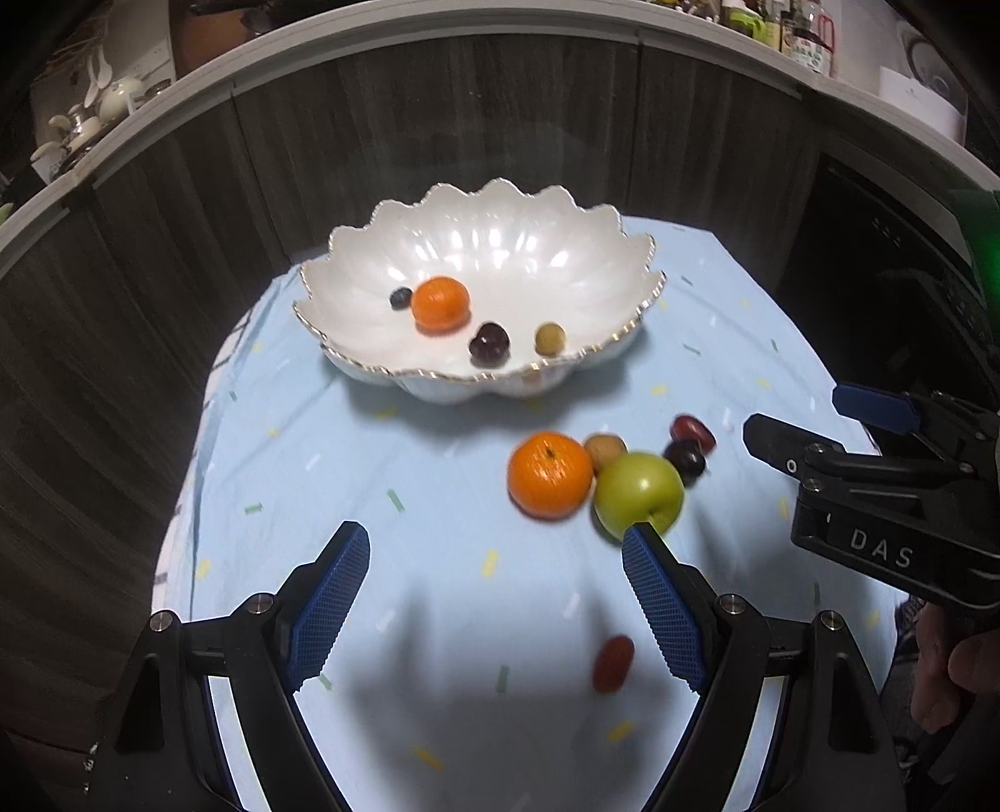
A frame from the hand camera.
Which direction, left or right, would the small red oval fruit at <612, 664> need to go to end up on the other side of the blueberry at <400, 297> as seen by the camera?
left
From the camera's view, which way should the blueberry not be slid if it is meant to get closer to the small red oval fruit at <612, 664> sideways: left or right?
left
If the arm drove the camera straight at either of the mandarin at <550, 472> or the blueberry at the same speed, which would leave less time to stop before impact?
the mandarin
